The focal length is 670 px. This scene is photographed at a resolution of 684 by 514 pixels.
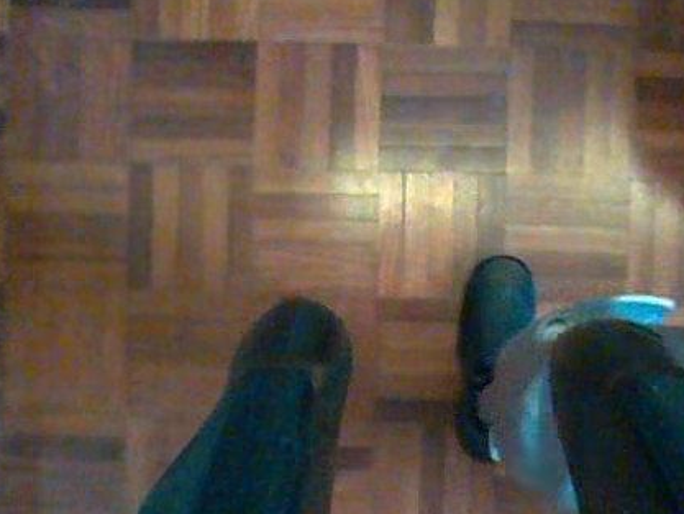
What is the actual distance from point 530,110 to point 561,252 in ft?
0.446

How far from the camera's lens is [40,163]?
0.672 m

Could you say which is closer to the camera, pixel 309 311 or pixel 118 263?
pixel 309 311

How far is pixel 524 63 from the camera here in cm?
62.8

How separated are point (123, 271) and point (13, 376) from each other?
149mm

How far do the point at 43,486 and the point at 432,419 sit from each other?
1.252 feet

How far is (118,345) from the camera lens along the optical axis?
655 mm

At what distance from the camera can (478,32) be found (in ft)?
2.076

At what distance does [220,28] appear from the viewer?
2.159ft

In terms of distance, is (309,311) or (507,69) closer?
(309,311)

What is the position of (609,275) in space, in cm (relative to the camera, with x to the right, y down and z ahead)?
(25.4, 1.7, 61.4)

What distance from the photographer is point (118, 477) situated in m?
0.649

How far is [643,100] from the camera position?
614mm

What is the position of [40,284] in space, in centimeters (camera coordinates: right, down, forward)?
(-28.8, 2.8, 66.8)

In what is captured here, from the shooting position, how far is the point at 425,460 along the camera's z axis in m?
0.624

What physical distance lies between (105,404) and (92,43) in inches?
13.51

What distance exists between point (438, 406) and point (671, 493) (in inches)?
22.85

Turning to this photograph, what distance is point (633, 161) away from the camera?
2.013 ft

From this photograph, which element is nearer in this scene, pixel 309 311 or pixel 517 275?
pixel 309 311

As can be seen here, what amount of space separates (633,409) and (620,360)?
0.011 m

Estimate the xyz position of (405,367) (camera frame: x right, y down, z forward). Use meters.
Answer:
(0.061, 0.106, 0.630)
